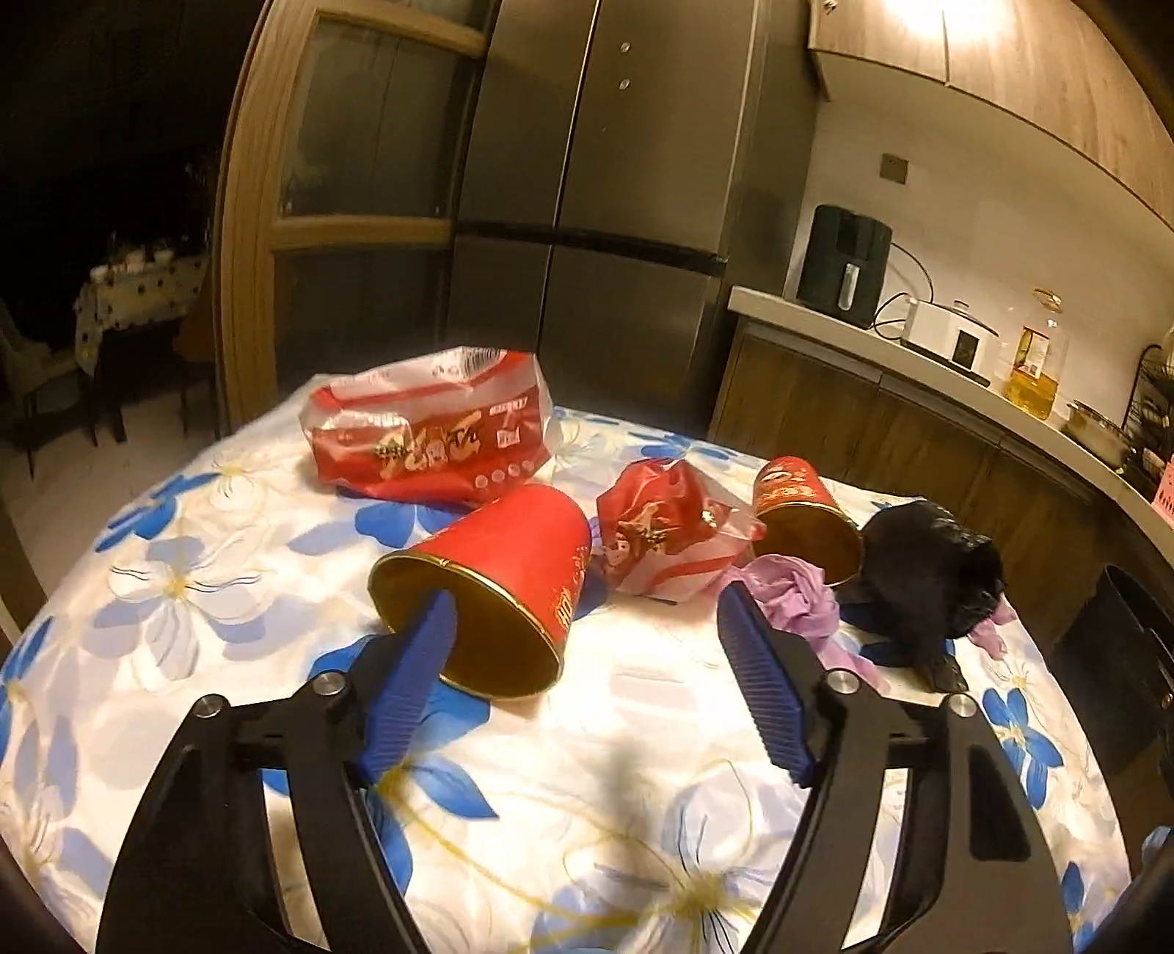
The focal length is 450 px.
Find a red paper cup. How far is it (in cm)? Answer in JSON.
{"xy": [511, 564], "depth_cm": 14.8}
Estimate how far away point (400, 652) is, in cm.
8.2
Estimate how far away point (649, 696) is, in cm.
17.6
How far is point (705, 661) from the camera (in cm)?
19.8
